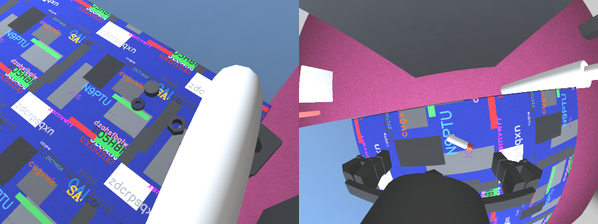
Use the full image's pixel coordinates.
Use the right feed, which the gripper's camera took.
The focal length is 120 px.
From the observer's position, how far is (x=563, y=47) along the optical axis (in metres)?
0.804

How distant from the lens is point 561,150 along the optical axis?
21.5cm

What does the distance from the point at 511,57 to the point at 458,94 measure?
0.582 meters

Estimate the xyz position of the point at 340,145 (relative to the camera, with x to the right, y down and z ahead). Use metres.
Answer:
(-0.529, 0.164, 0.392)

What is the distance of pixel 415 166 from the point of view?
0.229m

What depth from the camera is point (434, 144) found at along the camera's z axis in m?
0.224

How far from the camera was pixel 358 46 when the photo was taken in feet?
2.946

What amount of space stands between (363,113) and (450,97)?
2.795ft

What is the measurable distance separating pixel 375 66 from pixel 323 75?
789 mm

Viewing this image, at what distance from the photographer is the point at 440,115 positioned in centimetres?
21.9

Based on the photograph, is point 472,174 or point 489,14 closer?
point 472,174

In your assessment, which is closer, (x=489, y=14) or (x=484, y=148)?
(x=484, y=148)

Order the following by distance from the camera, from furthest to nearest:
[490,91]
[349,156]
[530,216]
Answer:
1. [490,91]
2. [349,156]
3. [530,216]

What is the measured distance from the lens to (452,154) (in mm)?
224

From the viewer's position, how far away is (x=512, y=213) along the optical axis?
23.4cm

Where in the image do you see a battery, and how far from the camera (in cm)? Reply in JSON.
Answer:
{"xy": [459, 142], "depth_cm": 20.7}

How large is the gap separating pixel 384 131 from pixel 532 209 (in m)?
0.516

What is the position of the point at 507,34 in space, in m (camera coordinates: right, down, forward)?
(0.239, -0.315, 0.371)
